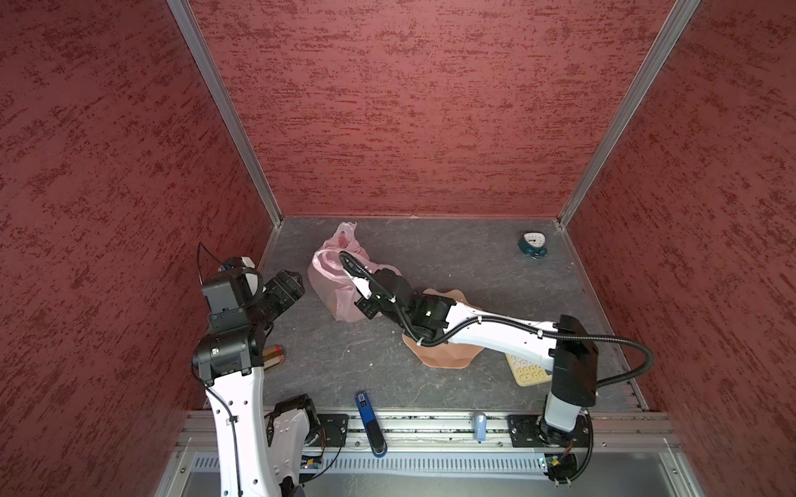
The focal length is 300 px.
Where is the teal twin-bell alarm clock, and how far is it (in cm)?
(532, 244), 110.8 cm
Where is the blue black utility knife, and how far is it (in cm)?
(377, 443), 70.0 cm
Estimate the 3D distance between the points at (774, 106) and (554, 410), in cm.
70.5
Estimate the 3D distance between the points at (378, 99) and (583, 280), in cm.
95.3
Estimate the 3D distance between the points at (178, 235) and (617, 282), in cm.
126.6
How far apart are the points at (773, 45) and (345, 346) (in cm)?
115.0
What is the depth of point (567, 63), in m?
0.82
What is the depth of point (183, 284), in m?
0.76
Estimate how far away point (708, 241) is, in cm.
67.7
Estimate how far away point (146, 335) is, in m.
0.65
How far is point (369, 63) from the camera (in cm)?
81.5
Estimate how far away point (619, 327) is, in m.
0.96
